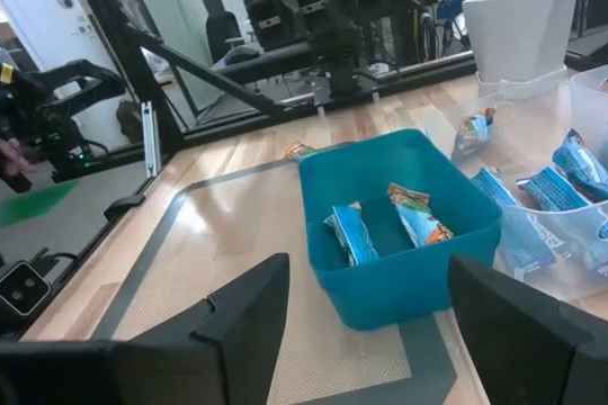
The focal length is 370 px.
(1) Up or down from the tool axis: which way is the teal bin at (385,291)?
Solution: down
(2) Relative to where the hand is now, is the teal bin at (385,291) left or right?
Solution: right
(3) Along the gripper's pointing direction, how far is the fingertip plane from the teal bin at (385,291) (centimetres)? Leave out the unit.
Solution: 10.6
